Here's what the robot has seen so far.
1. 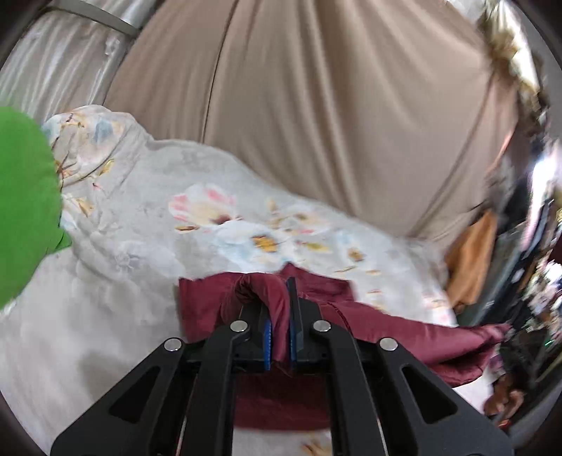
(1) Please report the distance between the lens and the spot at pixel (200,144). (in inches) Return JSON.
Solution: {"answer_in": 24.1}
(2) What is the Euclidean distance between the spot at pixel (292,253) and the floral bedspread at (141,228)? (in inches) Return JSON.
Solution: {"answer_in": 14.8}
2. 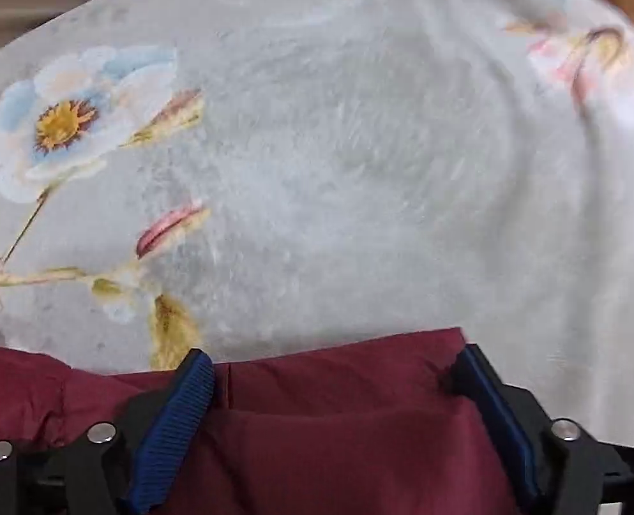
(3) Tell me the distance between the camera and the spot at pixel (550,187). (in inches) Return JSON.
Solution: {"answer_in": 7.4}
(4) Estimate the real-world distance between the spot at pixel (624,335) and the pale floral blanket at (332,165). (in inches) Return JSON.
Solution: {"answer_in": 6.8}
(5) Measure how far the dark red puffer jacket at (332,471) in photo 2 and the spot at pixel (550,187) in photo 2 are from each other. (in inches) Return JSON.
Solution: {"answer_in": 7.3}
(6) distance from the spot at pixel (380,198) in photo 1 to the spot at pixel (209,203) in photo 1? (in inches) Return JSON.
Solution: {"answer_in": 24.6}
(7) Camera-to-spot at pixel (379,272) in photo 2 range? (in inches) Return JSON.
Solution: {"answer_in": 6.9}
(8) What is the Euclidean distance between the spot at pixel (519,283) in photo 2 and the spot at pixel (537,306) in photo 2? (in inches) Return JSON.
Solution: {"answer_in": 0.5}
